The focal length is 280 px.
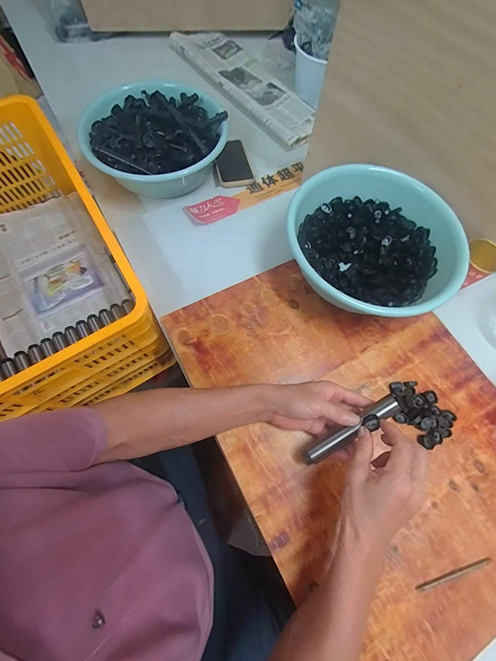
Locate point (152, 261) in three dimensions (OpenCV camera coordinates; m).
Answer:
(-0.190, -0.136, 0.561)

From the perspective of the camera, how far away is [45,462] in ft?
0.901

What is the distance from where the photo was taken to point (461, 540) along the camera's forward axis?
1.315 ft

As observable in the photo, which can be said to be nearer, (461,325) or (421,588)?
(421,588)

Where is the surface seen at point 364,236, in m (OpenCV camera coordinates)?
(0.230, -0.186, 0.560)

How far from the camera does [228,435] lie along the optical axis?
1.430 feet

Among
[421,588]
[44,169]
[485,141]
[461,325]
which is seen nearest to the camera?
[421,588]

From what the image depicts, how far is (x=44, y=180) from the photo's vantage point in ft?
2.462

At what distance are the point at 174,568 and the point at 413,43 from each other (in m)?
0.748

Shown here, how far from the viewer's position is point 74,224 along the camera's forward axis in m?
0.754

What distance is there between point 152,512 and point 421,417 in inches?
16.41

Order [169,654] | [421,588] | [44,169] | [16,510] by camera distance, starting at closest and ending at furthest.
[16,510]
[169,654]
[421,588]
[44,169]

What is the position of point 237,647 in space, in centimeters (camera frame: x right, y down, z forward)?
(-1.8, 52.7, 47.1)

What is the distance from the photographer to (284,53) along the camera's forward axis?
799 mm

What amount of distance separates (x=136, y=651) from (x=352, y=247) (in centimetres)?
61.3

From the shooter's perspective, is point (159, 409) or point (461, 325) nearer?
point (159, 409)

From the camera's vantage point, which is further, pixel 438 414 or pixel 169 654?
pixel 438 414

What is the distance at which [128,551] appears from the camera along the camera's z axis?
0.902ft

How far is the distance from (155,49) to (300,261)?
0.920m

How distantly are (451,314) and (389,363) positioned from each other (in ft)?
0.637

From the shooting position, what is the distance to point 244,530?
935 millimetres

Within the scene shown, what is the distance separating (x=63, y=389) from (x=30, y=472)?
12.03 inches

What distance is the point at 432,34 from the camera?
1.242ft
